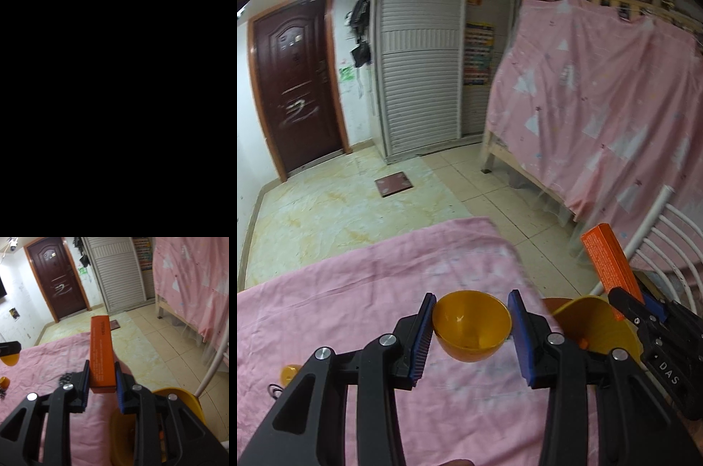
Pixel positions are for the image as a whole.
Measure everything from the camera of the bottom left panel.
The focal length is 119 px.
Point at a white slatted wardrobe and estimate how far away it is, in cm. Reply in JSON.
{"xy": [115, 266], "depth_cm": 165.7}
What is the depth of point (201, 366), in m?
0.799
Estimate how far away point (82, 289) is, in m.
2.349
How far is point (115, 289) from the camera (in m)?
1.877
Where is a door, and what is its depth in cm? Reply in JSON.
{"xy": [59, 279], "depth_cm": 226.2}
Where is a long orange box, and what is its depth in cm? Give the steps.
Location: (102, 351)
Opposite edges: (89, 354), (113, 353)
Apparent span = √((113 - 89)² + (354 - 353)²) = 24 px
True span ≈ 2.3 cm
Depth = focal length × true span / apparent span = 119 × 2.3 / 24 = 11.4 cm
